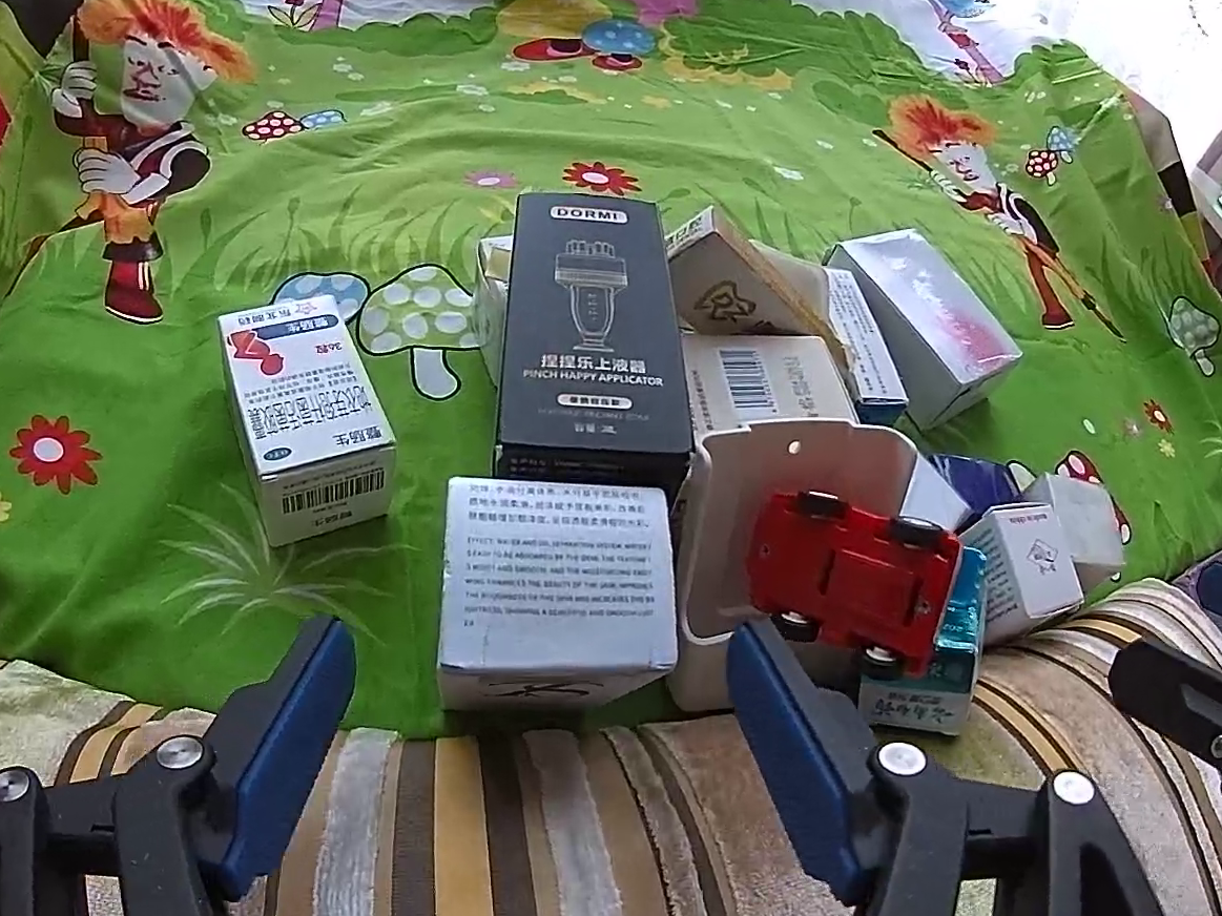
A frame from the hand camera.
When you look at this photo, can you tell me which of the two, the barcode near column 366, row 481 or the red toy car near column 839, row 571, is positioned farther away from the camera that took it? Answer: the barcode
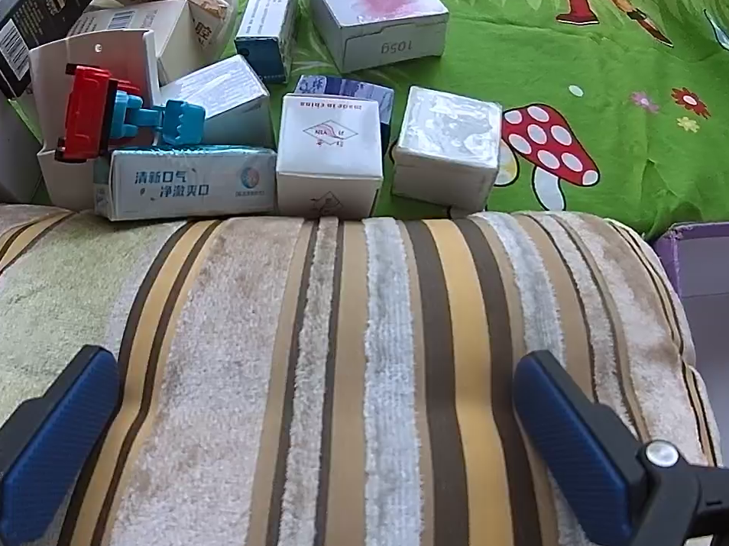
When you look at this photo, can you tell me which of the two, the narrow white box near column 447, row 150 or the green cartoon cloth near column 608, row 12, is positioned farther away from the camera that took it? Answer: the green cartoon cloth
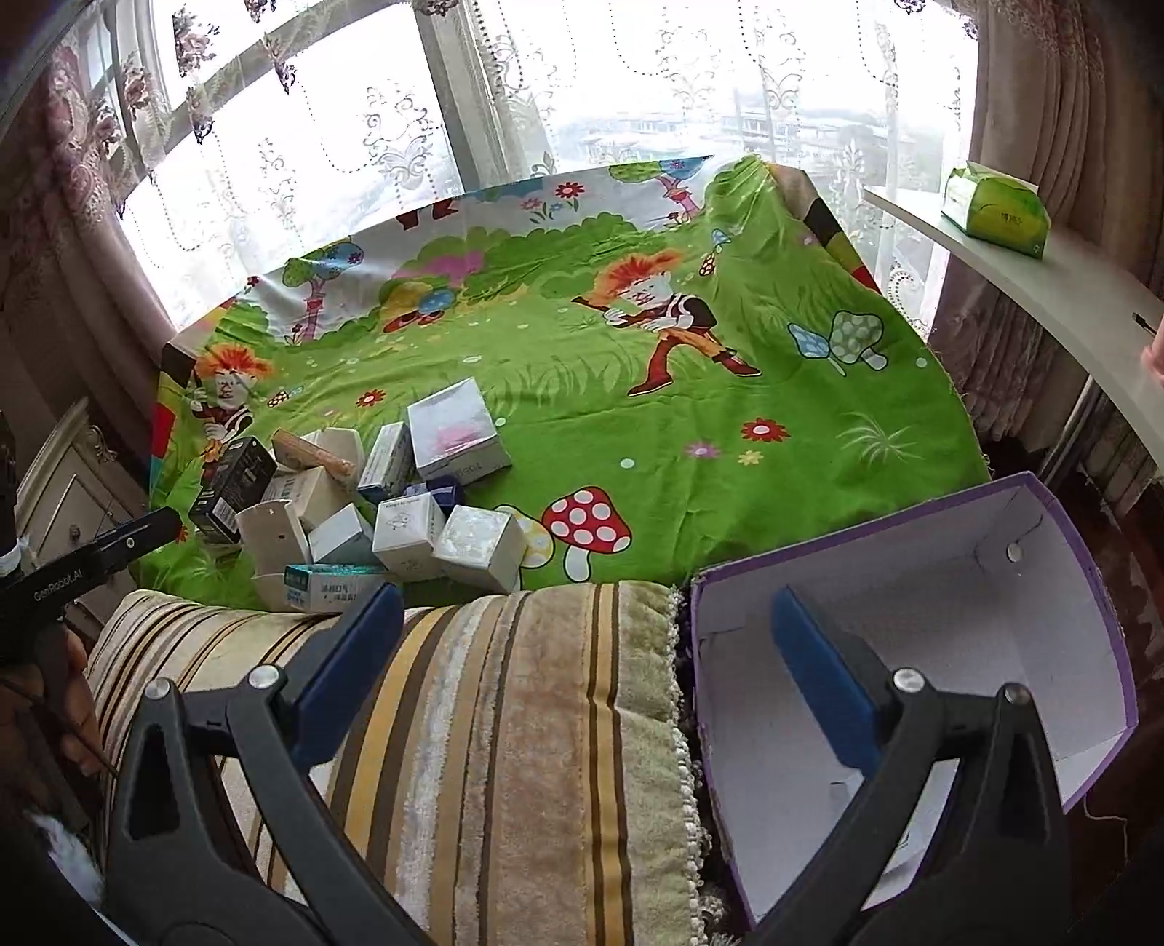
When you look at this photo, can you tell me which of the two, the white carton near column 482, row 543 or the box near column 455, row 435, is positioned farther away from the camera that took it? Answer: the box
